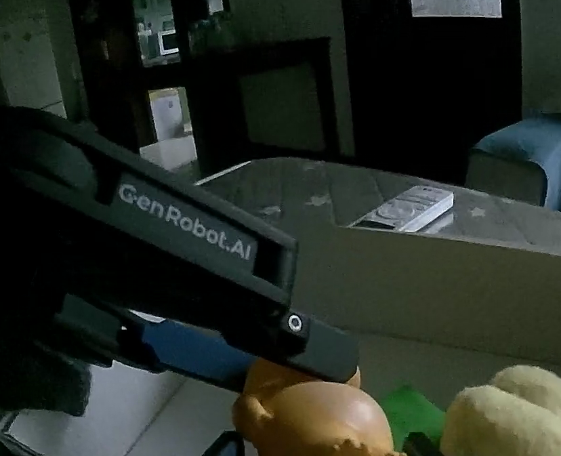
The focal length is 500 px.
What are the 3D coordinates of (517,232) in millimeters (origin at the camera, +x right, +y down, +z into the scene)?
(210, -3, 422)

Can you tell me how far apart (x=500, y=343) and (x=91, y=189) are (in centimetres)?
23.8

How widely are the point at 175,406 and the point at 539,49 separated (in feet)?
6.132

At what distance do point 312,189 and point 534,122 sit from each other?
0.986 metres

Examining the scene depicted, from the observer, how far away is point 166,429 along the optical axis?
24.7 centimetres

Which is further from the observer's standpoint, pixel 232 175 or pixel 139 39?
pixel 139 39

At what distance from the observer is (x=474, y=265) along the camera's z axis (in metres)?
0.251

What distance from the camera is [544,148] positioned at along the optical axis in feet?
3.556

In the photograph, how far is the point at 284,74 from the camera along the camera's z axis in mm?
2702

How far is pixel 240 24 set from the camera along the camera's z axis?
277.2cm

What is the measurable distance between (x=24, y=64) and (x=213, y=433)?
14.277 feet

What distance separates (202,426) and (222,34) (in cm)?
263.6

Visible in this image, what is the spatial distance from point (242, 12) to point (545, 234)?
104.89 inches

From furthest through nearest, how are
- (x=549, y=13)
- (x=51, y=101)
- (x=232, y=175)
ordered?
(x=51, y=101)
(x=549, y=13)
(x=232, y=175)

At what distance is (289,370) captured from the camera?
16.2cm

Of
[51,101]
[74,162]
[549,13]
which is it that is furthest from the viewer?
[51,101]

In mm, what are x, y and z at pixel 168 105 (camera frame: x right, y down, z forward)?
(-1025, -1149, 4545)

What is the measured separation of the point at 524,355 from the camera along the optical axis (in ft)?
0.842

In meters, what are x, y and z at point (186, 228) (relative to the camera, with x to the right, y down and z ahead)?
(-0.021, 0.000, 0.112)

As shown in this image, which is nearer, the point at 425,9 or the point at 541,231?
the point at 541,231

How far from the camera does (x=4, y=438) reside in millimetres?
158

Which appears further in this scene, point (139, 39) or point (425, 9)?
point (139, 39)

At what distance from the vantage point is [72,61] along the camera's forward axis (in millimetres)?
4287
